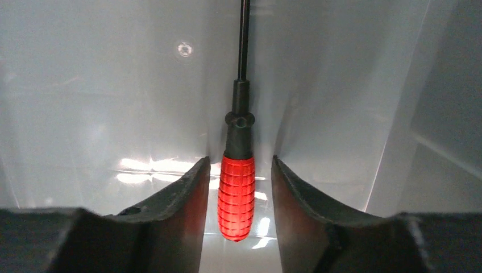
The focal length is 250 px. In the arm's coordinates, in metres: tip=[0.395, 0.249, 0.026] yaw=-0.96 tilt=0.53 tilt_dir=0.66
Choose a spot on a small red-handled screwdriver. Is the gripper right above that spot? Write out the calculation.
Small red-handled screwdriver: pixel (236, 198)
Spot straight below the gripper: (240, 164)
Error right in the picture ≈ -0.002 m
Error up in the picture ≈ -0.015 m
Picture right, in the arm's axes = (cos(yaw), sin(yaw)) = (cos(-0.96), sin(-0.96)) = (0.574, -0.819)
Picture up, in the arm's axes = (-sin(yaw), cos(yaw)) = (0.819, 0.574)
Move = error right × picture right + error up × picture up = -0.002 × (0.574, -0.819) + (-0.015) × (0.819, 0.574) = (-0.013, -0.007) m
New position = tip + move = (0.395, 0.249) + (-0.013, -0.007) = (0.382, 0.242) m
Length of the move = √((-0.013)² + (-0.007)²) = 0.015 m
Lined up (within 0.02 m)? 0.015 < 0.02, so yes
